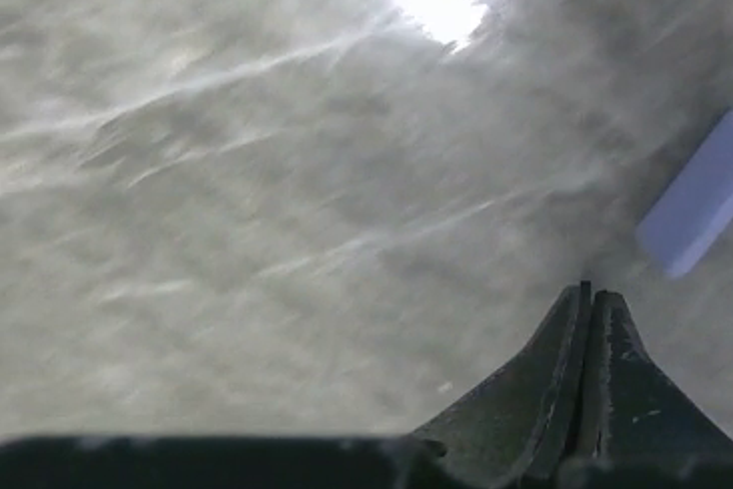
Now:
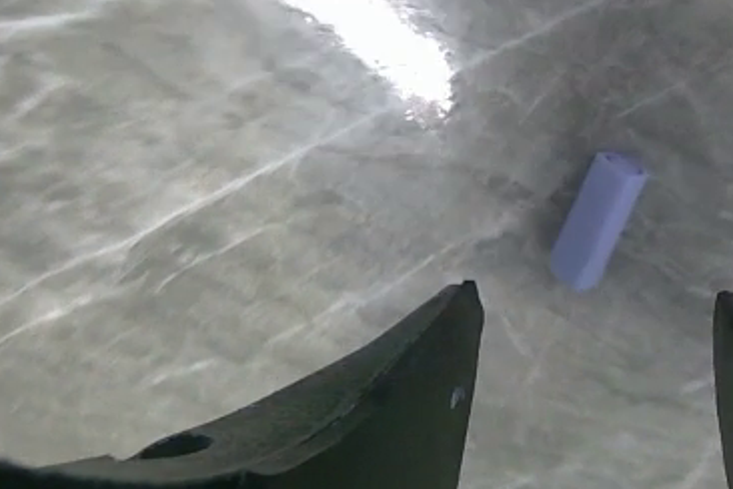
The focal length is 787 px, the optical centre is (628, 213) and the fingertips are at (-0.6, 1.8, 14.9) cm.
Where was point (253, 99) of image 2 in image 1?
out of view
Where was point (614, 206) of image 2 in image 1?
out of view
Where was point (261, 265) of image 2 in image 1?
[269, 176]
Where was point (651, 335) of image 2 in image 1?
out of view
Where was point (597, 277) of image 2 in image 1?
[694, 262]
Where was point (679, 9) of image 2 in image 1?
out of view
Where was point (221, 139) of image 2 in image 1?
[247, 3]
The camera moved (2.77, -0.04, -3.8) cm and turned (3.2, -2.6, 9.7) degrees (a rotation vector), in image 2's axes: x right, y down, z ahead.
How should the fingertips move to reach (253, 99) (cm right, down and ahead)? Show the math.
Match in image 1: out of view, so can't triangulate
Depth by eye ≈ 16.7 cm
Right of the camera = (x - centre x) · depth / focal length = (253 - 628) · 16.7 / 787 = -8.0 cm
Down from the camera = (y - centre y) · depth / focal length = (99 - 213) · 16.7 / 787 = -2.4 cm
From the fingertips = (right, down, depth) - fingertips = (-8.0, -2.4, 16.7) - (-0.6, 1.8, 14.9) = (-7.4, -4.2, 1.8) cm
Between the fingers? no
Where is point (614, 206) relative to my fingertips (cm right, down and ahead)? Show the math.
Match in image 1: out of view, so can't triangulate
Depth by eye ≈ 17.2 cm
Right of the camera = (x - centre x) · depth / focal length = (614 - 628) · 17.2 / 787 = -0.3 cm
Down from the camera = (y - centre y) · depth / focal length = (206 - 213) · 17.2 / 787 = -0.2 cm
From the fingertips = (right, down, depth) - fingertips = (-0.3, -0.2, 17.2) - (-0.6, 1.8, 14.9) = (0.3, -2.0, 2.3) cm
Between the fingers? no
